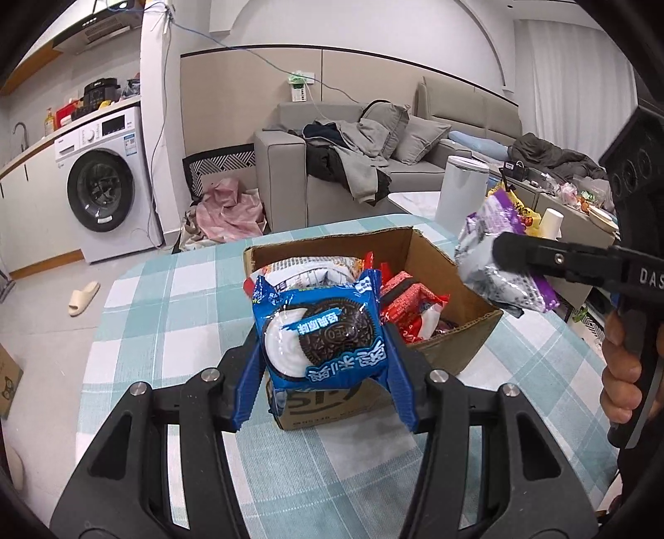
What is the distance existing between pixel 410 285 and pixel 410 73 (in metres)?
2.295

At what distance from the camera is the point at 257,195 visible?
66.33 inches

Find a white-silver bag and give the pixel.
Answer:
[307, 269]

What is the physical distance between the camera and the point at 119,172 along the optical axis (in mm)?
969

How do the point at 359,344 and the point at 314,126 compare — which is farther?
the point at 314,126

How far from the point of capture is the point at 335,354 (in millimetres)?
91

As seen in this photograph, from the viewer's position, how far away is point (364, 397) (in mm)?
187

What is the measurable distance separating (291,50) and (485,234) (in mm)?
1936

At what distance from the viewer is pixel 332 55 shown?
144.6cm

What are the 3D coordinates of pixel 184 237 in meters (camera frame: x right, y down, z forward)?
(-0.820, -0.131, 1.324)

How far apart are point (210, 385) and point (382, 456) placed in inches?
7.86

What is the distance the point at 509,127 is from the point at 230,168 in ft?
10.495

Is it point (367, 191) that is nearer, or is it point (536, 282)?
point (536, 282)

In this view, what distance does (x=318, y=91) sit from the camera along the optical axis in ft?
5.167

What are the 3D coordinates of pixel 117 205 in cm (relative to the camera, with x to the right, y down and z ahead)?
(-115.3, -30.2, 104.6)

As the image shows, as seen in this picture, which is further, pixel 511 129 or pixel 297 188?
pixel 511 129

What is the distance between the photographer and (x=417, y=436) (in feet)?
0.624

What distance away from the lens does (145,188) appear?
1.123 m
